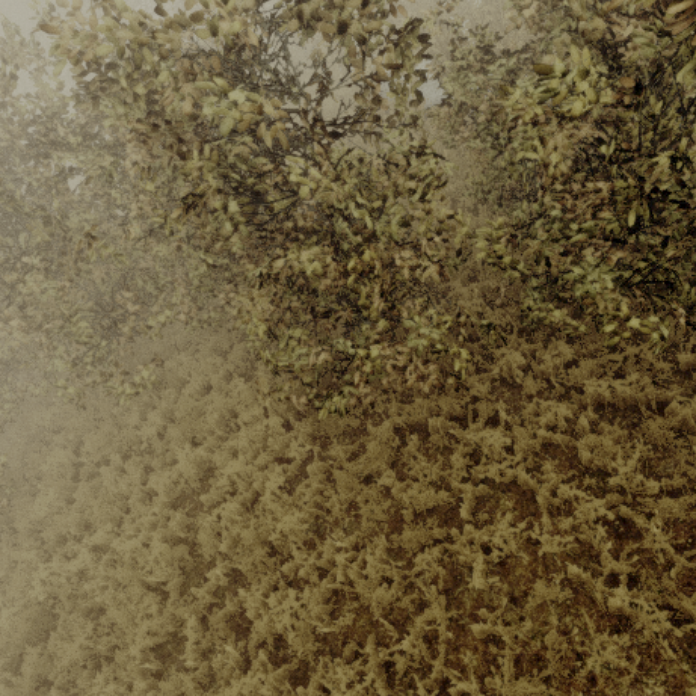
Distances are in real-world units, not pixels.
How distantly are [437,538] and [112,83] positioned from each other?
6813 mm

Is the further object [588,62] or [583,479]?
[583,479]

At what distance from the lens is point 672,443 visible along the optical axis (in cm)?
635

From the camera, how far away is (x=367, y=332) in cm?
626

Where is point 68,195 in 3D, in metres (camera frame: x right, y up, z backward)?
(-4.38, 2.40, -7.06)

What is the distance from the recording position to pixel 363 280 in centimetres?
615

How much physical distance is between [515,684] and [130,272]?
8945mm

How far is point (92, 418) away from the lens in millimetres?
11166

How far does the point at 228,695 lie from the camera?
6.31 metres

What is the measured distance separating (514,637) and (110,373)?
7.65 m

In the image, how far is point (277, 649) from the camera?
6731mm

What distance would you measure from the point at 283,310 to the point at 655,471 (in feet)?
16.7

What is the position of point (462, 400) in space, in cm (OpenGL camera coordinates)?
(162, -72, -722)

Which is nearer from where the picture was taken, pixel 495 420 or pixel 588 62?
pixel 588 62

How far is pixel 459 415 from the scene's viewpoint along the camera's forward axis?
299 inches

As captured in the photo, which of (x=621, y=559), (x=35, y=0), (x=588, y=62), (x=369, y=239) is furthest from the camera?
(x=35, y=0)

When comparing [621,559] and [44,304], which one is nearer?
[621,559]

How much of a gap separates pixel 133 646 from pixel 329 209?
657 cm

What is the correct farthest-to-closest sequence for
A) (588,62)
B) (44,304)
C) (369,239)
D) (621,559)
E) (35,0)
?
(44,304)
(35,0)
(621,559)
(369,239)
(588,62)

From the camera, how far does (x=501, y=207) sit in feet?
26.0

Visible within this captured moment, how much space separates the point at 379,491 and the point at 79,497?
6.25 meters

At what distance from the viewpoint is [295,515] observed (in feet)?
23.2

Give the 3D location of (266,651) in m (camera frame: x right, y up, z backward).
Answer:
(-1.11, -3.95, -6.70)
